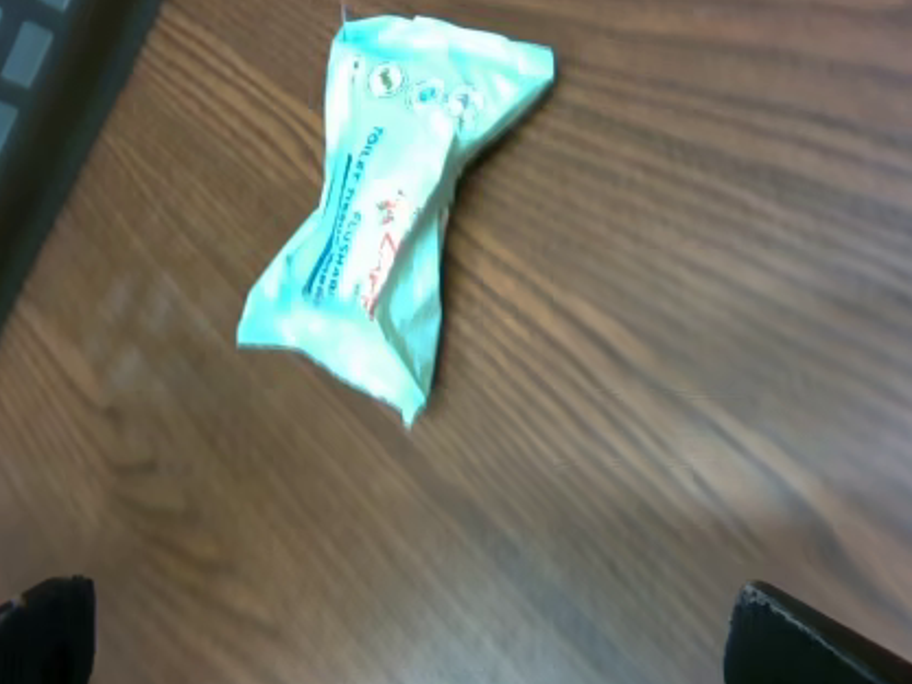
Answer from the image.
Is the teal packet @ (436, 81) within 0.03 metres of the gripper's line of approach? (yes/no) No.
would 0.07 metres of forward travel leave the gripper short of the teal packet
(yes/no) Yes.
